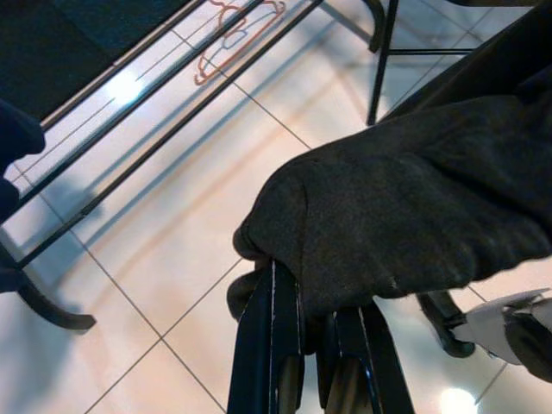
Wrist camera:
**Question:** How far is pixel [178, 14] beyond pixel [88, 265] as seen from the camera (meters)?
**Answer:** 0.155 metres

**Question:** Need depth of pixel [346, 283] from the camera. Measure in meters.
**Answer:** 0.077 metres

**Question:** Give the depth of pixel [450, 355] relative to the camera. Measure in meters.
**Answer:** 0.720 metres

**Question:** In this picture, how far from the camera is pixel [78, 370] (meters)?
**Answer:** 0.707 metres

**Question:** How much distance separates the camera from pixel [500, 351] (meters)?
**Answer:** 0.509 metres

